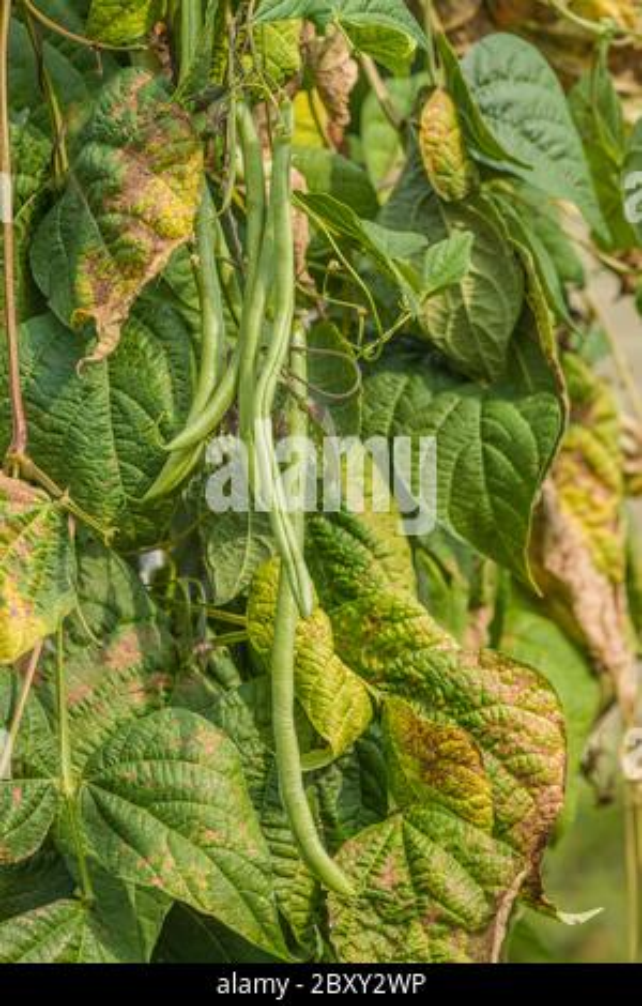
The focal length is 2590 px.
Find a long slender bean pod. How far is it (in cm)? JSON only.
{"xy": [287, 705], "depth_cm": 83.5}
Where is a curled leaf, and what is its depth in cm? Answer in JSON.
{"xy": [448, 681], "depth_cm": 90.4}
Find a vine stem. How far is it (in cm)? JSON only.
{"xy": [69, 773], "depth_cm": 86.8}
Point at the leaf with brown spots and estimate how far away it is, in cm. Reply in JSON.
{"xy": [441, 754], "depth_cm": 89.3}
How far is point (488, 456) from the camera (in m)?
0.989
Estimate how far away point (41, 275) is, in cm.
87.5
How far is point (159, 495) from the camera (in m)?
0.868
